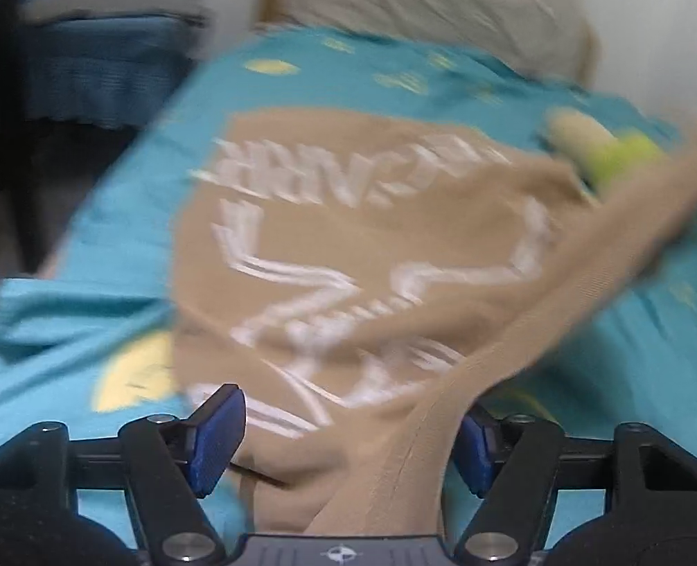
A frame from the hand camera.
Estimate the true distance between point (x=226, y=346) and point (x=475, y=91). Say it as you would aloud.
Answer: seventy-two centimetres
What distance is point (x=4, y=255) from the camera at? Say it as you would aloud.
Answer: eighty-eight centimetres
So how far away from us is point (x=475, y=91) in this picture? Say it as you would aloud.
Answer: eighty centimetres
